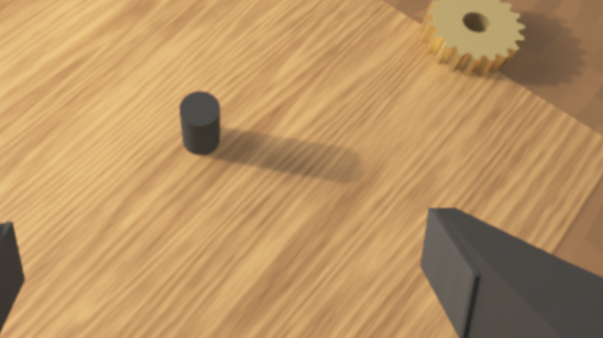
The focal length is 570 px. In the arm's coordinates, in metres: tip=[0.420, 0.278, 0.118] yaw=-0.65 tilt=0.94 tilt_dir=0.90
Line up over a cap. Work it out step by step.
Cap: pixel (200, 122)
Going straight down, the gripper lands at: (220, 324)
Error right in the image ≈ -0.005 m
Error up in the image ≈ 0.075 m
Image right, in the arm's axes = (cos(yaw), sin(yaw)) = (cos(-0.65), sin(-0.65)) = (0.796, -0.605)
Image up, in the arm's axes = (-sin(yaw), cos(yaw)) = (0.605, 0.796)
Move = error right × image right + error up × image up = -0.005 × (0.796, -0.605) + 0.075 × (0.605, 0.796) = (0.041, 0.063) m
Goal = tip + move = (0.420, 0.278) + (0.041, 0.063) = (0.461, 0.341) m
Distance to move = √(0.041² + 0.063²) = 0.075 m
Lined up to begin with (within 0.02 m)? 0.075 ≥ 0.02, so no
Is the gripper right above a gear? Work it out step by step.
Gear: pixel (465, 43)
Going straight down, the gripper lands at: (220, 324)
Error right in the image ≈ 0.120 m
Error up in the image ≈ 0.123 m
Image right, in the arm's axes = (cos(yaw), sin(yaw)) = (cos(-0.65), sin(-0.65)) = (0.796, -0.605)
Image up, in the arm's axes = (-sin(yaw), cos(yaw)) = (0.605, 0.796)
Move = error right × image right + error up × image up = 0.120 × (0.796, -0.605) + 0.123 × (0.605, 0.796) = (0.170, 0.025) m
Goal = tip + move = (0.420, 0.278) + (0.170, 0.025) = (0.590, 0.303) m
Distance to move = √(0.170² + 0.025²) = 0.172 m
Lined up (within 0.02 m)? 0.172 ≥ 0.02, so no
